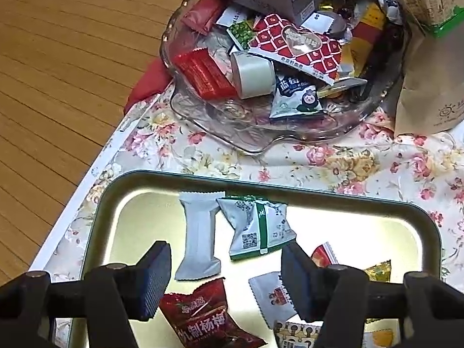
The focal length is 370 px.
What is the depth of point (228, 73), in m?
0.382
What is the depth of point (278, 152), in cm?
32.7
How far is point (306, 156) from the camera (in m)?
0.324
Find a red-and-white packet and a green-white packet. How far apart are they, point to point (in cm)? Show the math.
Red-and-white packet: pixel (314, 55), depth ≈ 32.7 cm
Green-white packet: pixel (260, 224), depth ≈ 29.1 cm
Offset across the image ≈ 16.0 cm
Depth offset = 32.7 - 29.1 = 3.6 cm
Straight-line distance = √(offset across the image² + depth offset²) = √(16.0² + 3.6²) = 16.4 cm
